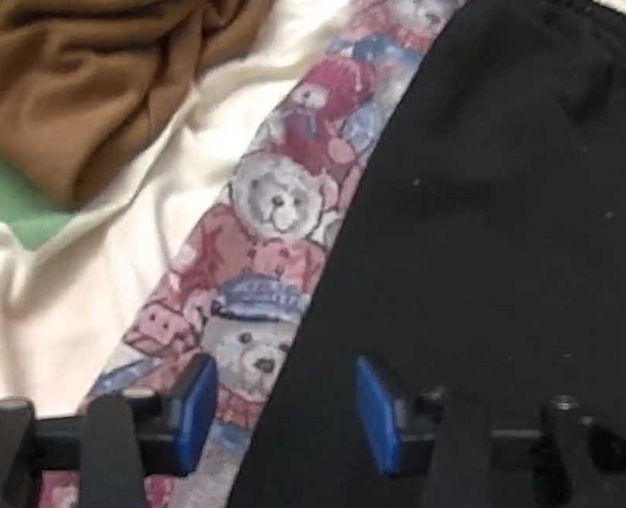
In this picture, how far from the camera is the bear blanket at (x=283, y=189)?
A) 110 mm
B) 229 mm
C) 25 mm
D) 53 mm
B
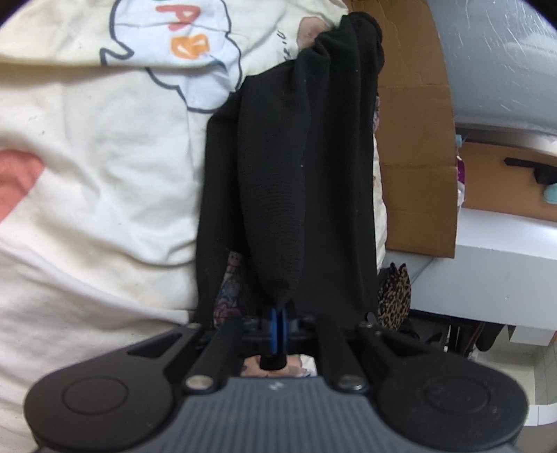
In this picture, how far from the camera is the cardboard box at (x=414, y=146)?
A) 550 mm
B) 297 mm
A
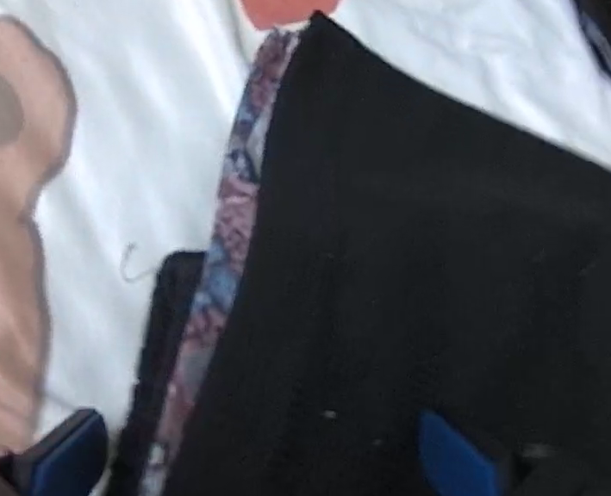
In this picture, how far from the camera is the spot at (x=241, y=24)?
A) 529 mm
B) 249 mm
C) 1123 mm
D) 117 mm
B
